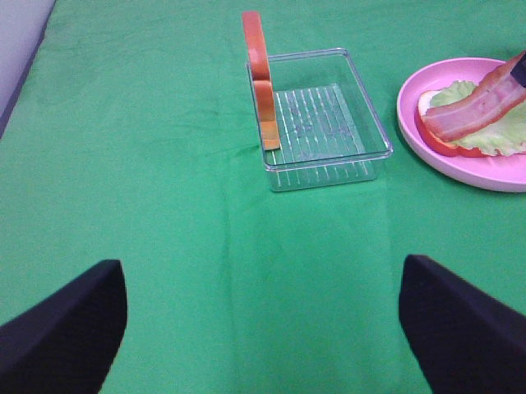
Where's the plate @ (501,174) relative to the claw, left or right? Right.
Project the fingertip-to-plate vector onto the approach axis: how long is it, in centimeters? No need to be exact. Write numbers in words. Thirty-one centimetres.
